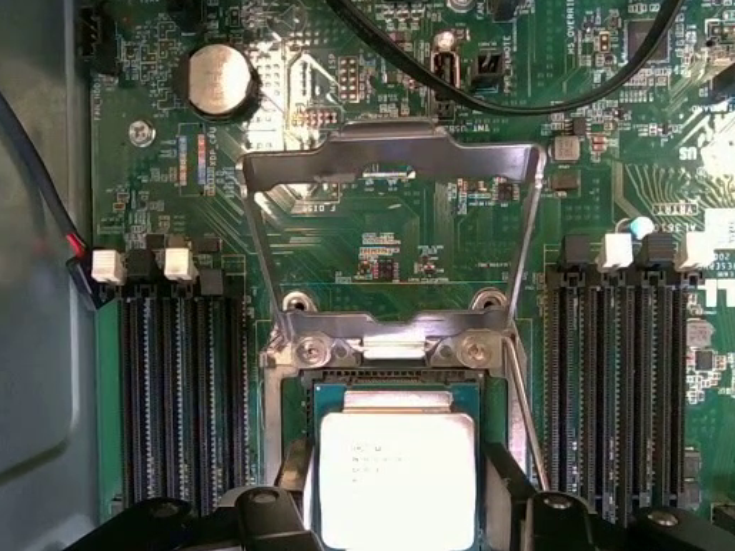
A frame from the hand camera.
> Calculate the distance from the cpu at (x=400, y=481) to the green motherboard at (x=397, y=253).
Just about 6.4 cm.
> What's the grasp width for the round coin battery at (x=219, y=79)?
Close to 2.2 cm.
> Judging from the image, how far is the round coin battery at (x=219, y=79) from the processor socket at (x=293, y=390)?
Just about 9.3 cm.
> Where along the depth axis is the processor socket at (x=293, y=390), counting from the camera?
I'd say 16.6 cm.
